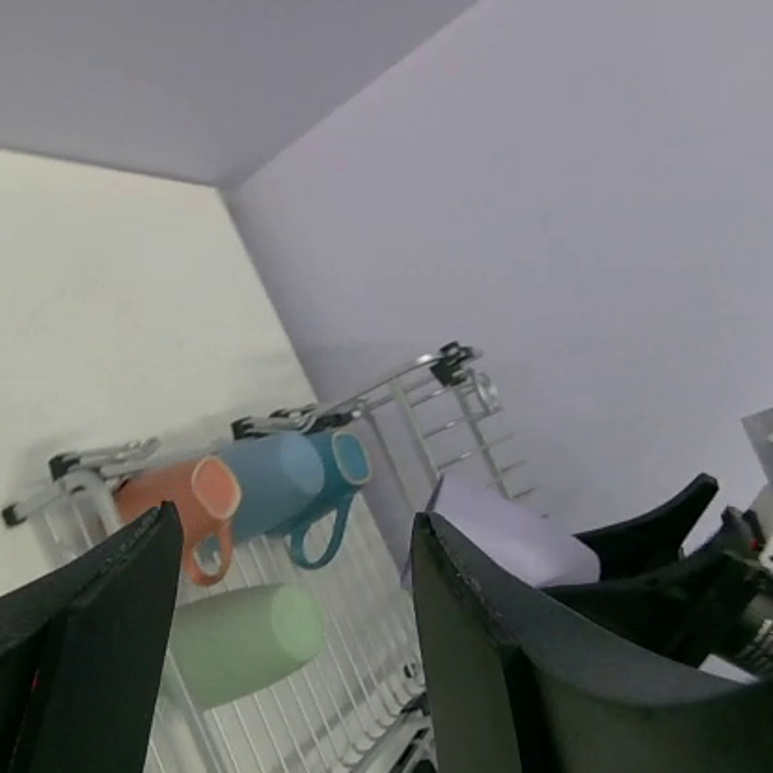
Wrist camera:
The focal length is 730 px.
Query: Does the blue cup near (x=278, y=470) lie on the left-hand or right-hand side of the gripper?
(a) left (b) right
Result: (a) left
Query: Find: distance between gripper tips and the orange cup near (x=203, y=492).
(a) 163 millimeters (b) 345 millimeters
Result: (b) 345 millimeters
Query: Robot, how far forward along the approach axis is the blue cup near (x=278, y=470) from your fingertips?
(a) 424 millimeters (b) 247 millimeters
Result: (b) 247 millimeters
